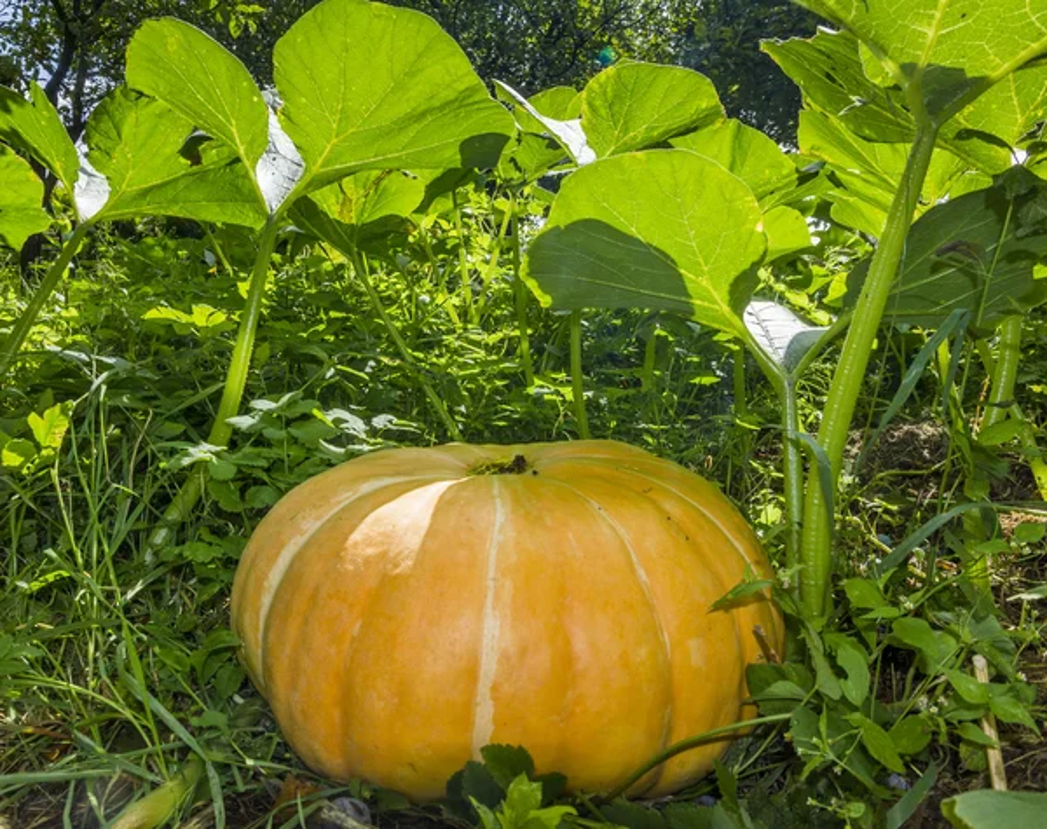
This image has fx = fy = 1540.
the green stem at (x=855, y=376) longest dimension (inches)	15.5
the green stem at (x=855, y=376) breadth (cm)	2.2
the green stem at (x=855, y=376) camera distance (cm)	119.8
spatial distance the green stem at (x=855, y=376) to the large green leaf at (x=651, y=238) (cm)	20.9
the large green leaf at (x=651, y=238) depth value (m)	1.282
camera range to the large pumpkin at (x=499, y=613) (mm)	1134
